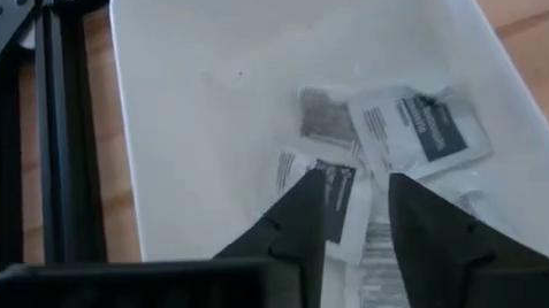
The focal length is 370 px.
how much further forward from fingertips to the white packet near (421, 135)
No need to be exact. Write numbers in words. Seven centimetres.
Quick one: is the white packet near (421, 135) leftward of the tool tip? No.
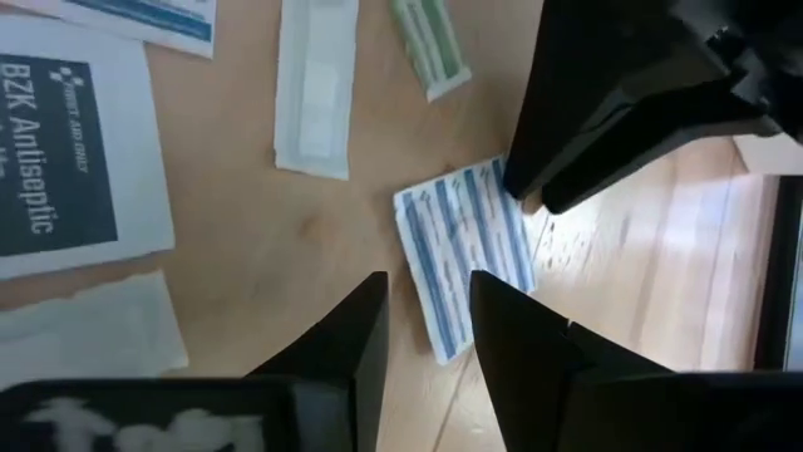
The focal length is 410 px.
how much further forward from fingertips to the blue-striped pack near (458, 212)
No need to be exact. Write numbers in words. Four centimetres.
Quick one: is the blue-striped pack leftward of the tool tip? No.
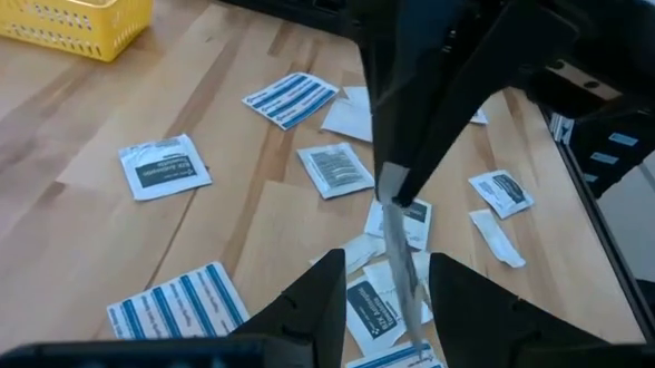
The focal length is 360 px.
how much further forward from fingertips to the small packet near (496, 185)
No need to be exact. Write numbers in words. Twenty-four centimetres.
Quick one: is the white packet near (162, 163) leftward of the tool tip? Yes.
